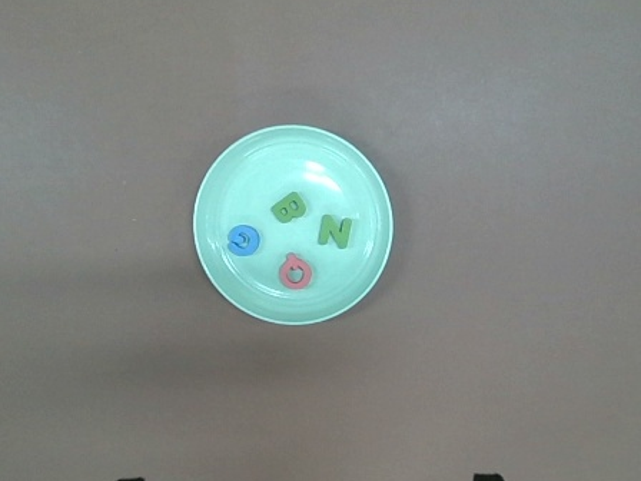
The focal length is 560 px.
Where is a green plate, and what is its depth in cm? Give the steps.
Position in the image: (294, 155)
Edge pixels: (193, 225), (392, 225)
Size in the image = 392 - 193 = 199 px
Physical size ≈ 19.7 cm
Depth = focal length × physical size / size in the image = 560 × 19.7 / 199 = 55.4 cm
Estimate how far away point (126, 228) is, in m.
0.578
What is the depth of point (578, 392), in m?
0.604
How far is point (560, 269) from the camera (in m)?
0.580
